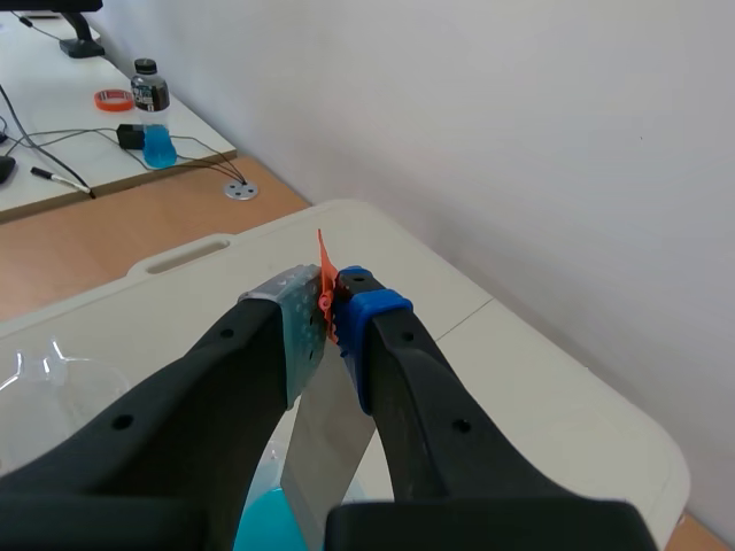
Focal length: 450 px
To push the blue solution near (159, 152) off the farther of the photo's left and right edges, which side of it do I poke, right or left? Left
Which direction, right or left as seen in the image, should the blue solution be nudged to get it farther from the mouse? Right
